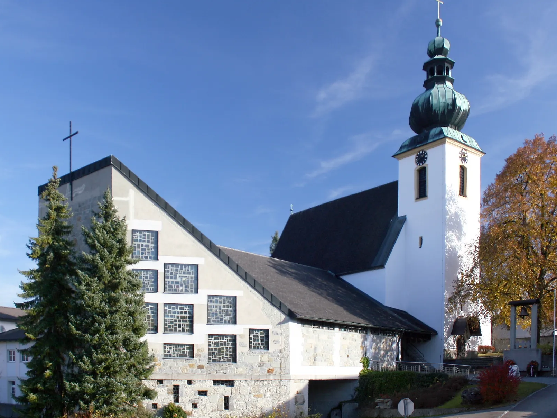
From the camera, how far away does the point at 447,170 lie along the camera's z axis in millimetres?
33723

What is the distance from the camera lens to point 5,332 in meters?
36.3

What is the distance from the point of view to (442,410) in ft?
69.2

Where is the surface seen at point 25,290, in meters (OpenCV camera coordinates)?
(-8.25, 2.66, 20.10)

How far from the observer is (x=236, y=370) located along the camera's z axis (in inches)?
895

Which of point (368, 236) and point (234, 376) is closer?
point (234, 376)

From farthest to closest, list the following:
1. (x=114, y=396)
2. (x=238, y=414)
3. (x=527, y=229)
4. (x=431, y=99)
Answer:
1. (x=431, y=99)
2. (x=527, y=229)
3. (x=238, y=414)
4. (x=114, y=396)

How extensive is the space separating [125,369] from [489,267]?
705 inches

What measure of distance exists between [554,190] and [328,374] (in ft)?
44.2

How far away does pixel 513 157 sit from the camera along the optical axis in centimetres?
2962

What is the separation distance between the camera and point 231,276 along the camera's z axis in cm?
2356

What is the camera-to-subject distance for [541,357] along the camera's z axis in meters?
26.4

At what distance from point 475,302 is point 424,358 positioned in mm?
3898

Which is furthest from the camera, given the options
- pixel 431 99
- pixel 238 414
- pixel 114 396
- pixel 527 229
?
pixel 431 99

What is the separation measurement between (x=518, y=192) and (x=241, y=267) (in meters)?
13.8

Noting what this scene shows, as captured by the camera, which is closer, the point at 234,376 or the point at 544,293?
the point at 234,376

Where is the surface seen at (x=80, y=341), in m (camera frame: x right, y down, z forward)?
(-6.27, 4.17, 19.51)

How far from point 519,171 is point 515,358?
856 centimetres

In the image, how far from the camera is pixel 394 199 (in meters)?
37.1

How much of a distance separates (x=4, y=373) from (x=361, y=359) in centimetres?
2131

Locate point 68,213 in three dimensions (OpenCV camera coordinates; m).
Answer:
(-7.42, 0.15, 21.87)

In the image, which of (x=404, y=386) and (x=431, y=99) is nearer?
(x=404, y=386)

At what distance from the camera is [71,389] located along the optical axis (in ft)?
61.3
